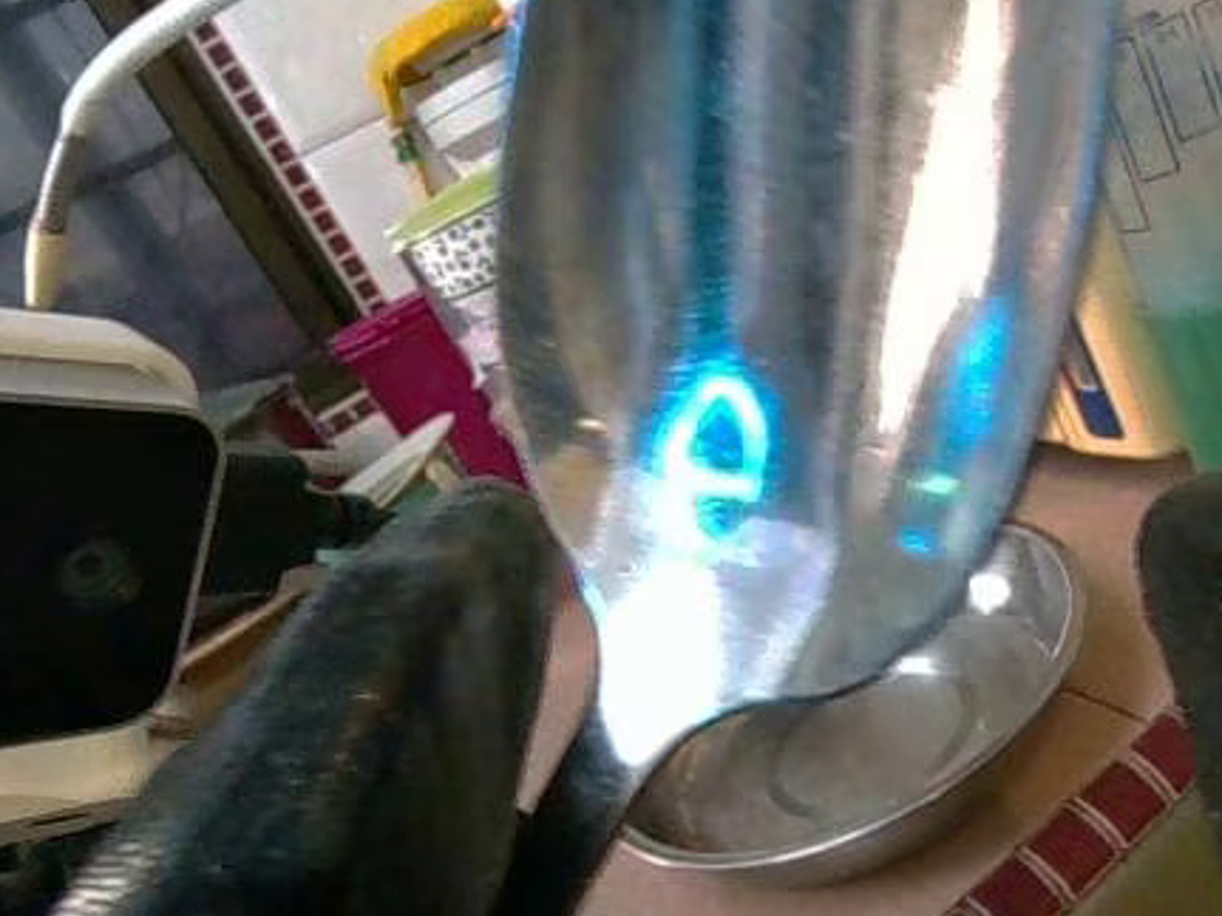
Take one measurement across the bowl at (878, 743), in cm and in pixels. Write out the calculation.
True size ≈ 13.5 cm
Endpoints: (692, 869), (1082, 606)
Size in the image = √((1082 − 692)² + (869 − 606)²) = 470 px
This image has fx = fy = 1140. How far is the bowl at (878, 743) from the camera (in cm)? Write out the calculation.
Distance from the camera = focal length × true size ÷ size in the image = 1140 × 13.5 ÷ 470 = 32.7 cm
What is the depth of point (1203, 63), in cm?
29.1
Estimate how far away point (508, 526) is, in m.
0.09
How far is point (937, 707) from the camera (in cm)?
35.8
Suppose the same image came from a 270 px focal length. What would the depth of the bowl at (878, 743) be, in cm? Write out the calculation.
Distance from the camera = focal length × true size ÷ size in the image = 270 × 13.5 ÷ 470 = 7.8 cm
